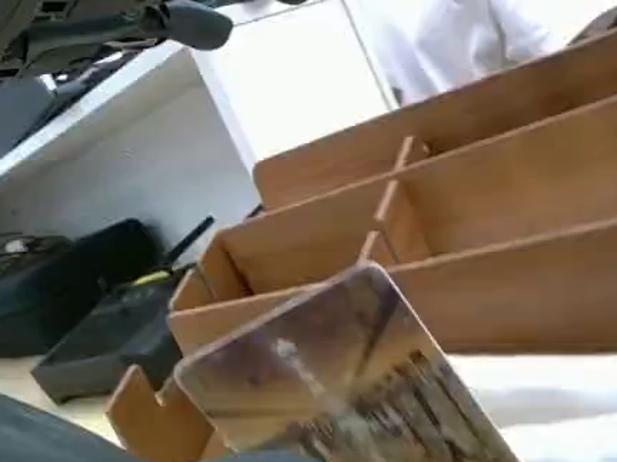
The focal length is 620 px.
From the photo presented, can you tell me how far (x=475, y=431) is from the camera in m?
0.12

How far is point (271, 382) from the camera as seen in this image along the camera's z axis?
0.416 ft

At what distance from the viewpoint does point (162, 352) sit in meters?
0.45

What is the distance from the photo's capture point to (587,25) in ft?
2.26

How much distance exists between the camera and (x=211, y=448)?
0.827 feet

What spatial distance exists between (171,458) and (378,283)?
0.534ft

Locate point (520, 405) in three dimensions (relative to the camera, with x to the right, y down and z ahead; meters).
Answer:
(0.051, 0.042, 0.151)

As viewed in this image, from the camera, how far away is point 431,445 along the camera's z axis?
0.12m

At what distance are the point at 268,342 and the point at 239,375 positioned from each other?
0.43 inches

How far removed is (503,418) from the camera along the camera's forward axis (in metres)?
0.15

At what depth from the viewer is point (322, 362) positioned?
122 mm

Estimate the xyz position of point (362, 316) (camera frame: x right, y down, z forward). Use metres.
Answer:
(0.010, 0.016, 0.117)

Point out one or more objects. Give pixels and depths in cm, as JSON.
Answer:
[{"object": "picture card", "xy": [364, 422], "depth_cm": 12.6}]
